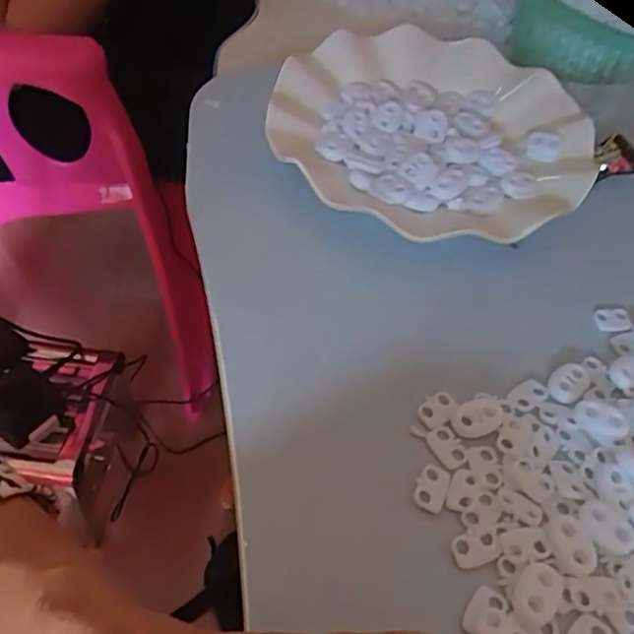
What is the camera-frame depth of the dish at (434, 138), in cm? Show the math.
Edge pixels: (281, 68), (589, 193)
Actual size across the line of sight ≈ 19.1 cm
Size in the image = √((589 - 281)² + (193 - 68)²) = 332 px
Focal length ≈ 650 px
Depth = focal length · actual size / size in the image = 650 · 19.1 / 332 = 37.4 cm
